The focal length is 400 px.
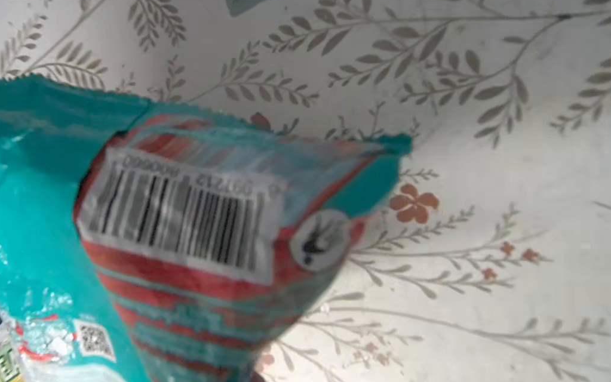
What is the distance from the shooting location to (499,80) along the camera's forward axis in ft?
0.51

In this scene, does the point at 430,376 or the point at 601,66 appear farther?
the point at 430,376

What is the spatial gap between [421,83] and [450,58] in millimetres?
11

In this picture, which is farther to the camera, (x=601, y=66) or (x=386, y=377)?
(x=386, y=377)

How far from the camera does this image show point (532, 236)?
0.530ft

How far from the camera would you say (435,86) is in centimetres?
15.7

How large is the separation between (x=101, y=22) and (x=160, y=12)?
32 millimetres

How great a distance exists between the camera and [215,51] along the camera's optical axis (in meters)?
0.17

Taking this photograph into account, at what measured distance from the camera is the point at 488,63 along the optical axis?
0.15 meters

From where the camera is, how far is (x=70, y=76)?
17.7 centimetres

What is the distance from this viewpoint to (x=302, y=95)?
0.537ft

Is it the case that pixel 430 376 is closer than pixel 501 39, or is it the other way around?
pixel 501 39

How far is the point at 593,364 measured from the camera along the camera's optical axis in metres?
0.17

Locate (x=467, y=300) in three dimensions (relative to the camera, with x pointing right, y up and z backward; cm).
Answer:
(5.5, -3.7, -16.7)

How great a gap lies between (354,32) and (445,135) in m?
0.05

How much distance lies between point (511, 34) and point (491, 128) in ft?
0.09

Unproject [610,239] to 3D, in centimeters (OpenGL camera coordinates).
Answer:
(9.2, -1.4, -15.9)

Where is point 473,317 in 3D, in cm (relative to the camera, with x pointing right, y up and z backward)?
(5.7, -4.3, -16.8)

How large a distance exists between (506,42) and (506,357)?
0.336ft

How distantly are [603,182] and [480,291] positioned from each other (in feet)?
0.16

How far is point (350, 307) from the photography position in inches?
6.85
